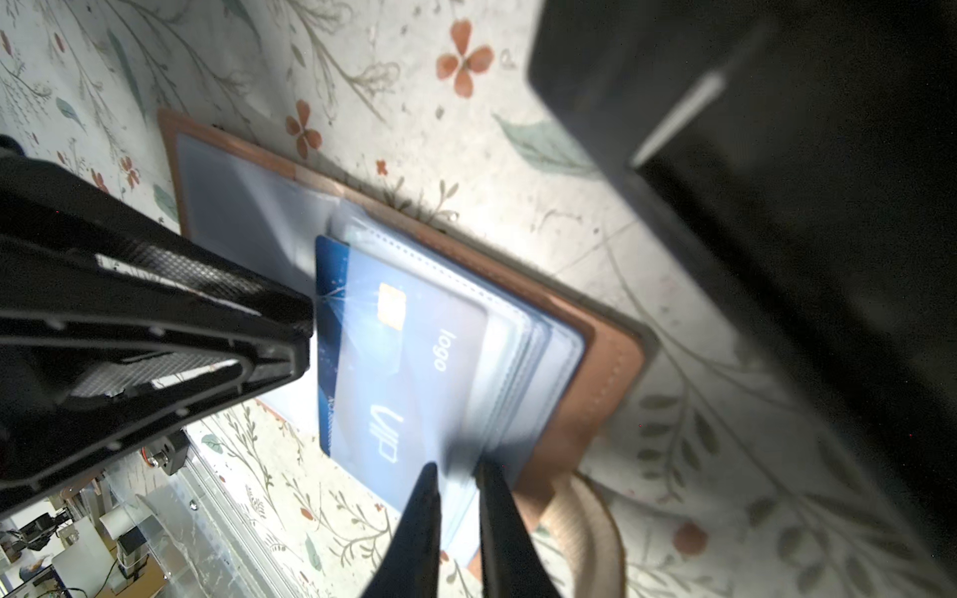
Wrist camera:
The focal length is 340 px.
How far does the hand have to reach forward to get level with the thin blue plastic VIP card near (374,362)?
Looks like 19 millimetres.
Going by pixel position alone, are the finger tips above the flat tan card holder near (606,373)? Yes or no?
No.
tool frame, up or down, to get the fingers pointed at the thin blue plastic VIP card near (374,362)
You'd move up.
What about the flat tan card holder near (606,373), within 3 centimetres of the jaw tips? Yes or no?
no
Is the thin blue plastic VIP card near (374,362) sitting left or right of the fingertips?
Left, as far as I can tell.
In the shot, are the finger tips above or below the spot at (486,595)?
In the shot, the finger tips are above the spot at (486,595).
